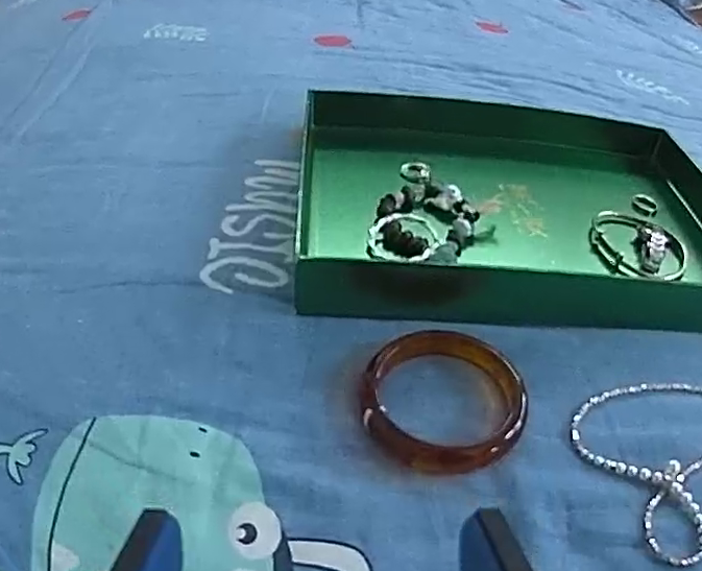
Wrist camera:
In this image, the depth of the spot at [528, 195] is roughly 42.9 centimetres.
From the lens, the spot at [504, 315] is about 32.4 centimetres away.
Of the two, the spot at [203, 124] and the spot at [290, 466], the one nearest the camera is the spot at [290, 466].
